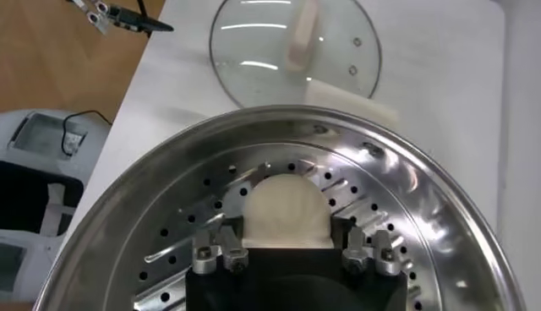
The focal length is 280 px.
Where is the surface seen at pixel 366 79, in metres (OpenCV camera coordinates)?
(0.152, -0.125, 0.451)

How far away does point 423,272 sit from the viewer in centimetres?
22.9

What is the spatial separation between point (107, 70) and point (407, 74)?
119.4cm

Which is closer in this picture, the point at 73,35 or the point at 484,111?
the point at 484,111

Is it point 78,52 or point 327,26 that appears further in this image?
point 78,52

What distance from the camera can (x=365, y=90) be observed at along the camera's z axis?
0.446 meters

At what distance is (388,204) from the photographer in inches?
9.50

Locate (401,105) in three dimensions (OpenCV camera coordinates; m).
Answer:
(0.209, -0.084, 0.450)

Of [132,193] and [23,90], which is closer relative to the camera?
[132,193]

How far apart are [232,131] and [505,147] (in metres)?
0.482

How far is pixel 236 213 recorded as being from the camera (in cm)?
25.3

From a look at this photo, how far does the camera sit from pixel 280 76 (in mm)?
433

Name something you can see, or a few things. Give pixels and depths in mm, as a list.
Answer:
- tray [170, 228]: 231 mm
- bun [286, 207]: 221 mm

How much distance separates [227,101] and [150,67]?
12.9cm

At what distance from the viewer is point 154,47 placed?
424mm

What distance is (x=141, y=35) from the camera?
1.221 meters

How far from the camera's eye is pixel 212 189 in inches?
9.46
